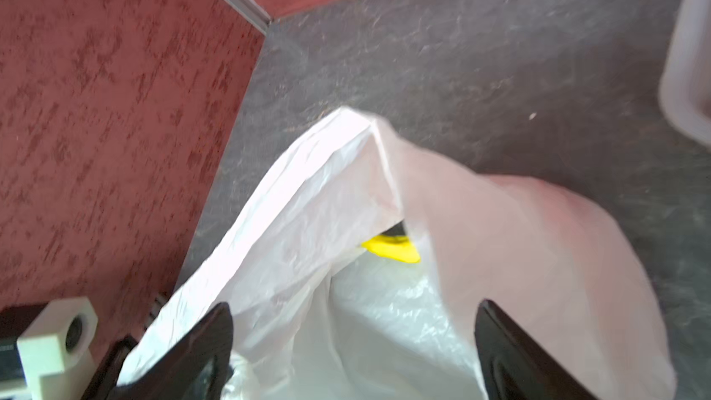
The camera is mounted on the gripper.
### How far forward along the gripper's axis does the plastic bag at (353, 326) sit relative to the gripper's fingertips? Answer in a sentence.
The plastic bag at (353, 326) lies ahead of the gripper tips, along the gripper axis, by 17.5 centimetres.

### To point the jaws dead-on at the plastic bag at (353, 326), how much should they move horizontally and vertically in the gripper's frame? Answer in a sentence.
To center the plastic bag at (353, 326) on the tool axis, the gripper moves 0.2 centimetres right and 25.6 centimetres down.

